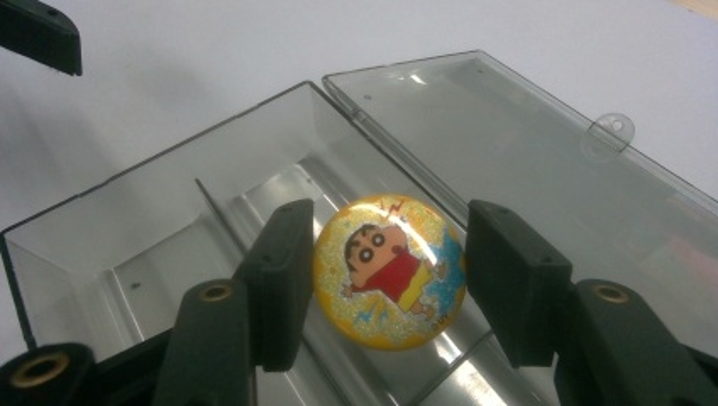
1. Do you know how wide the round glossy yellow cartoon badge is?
4 cm.
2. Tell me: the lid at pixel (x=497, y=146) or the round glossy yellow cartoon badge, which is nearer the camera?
The round glossy yellow cartoon badge.
